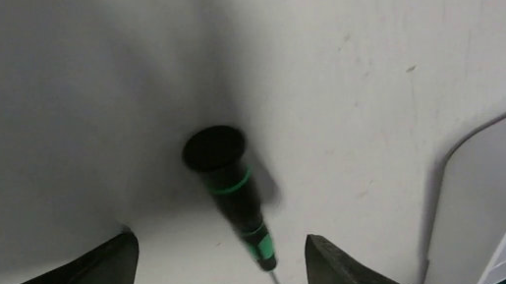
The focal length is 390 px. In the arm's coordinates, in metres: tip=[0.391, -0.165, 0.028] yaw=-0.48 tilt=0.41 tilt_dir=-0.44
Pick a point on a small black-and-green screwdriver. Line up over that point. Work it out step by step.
Small black-and-green screwdriver: at (233, 198)
Spot straight below the gripper: (208, 218)
Gap right in the image ≈ 0.004 m
Gap up in the image ≈ 0.029 m
Image right, in the arm's axes = (cos(yaw), sin(yaw)) = (cos(-0.48), sin(-0.48)) = (0.887, -0.462)
Image up, in the arm's axes = (-sin(yaw), cos(yaw)) = (0.462, 0.887)
Move = gap right × image right + gap up × image up = 0.004 × (0.887, -0.462) + 0.029 × (0.462, 0.887) = (0.017, 0.024) m
New position = tip + move = (0.391, -0.165) + (0.017, 0.024) = (0.408, -0.141) m
Length of the move = √(0.017² + 0.024²) = 0.029 m
Lined up before moving (within 0.02 m)? 0.029 ≥ 0.02, so no
